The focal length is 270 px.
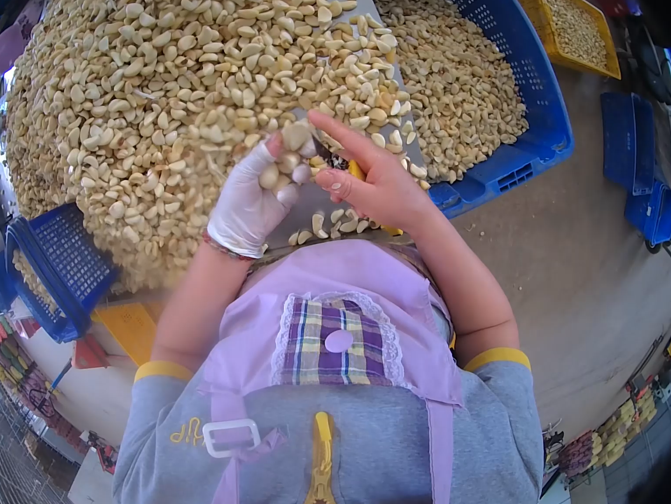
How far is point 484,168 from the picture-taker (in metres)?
0.480

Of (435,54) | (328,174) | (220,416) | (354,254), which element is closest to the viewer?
(220,416)

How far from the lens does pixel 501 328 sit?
0.284 m

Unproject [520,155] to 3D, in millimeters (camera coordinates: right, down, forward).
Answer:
(390, -196, 434)

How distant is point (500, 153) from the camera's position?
48.8cm

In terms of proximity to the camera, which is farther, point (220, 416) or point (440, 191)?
point (440, 191)

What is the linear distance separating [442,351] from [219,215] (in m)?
0.249

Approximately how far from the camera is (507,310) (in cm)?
29.1

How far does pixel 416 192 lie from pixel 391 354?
0.482ft

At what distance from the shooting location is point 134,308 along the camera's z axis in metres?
1.010

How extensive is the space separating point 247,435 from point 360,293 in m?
0.161

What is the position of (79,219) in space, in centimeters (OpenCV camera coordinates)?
(-45.3, -6.1, 31.4)

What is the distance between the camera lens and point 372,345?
18.4 cm

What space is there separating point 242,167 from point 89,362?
304.8 centimetres

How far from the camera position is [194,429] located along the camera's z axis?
152 millimetres

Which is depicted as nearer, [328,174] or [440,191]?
[328,174]

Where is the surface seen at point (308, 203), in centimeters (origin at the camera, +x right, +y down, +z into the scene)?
(-4.2, -7.7, 42.5)

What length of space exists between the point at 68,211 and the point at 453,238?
2.016ft

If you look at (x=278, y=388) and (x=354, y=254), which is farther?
(x=354, y=254)

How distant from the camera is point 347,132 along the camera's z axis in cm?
22.6

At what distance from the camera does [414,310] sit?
25.6cm

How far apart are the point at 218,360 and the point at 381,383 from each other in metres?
0.128

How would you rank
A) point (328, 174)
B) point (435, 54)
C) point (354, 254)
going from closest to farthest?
1. point (328, 174)
2. point (354, 254)
3. point (435, 54)
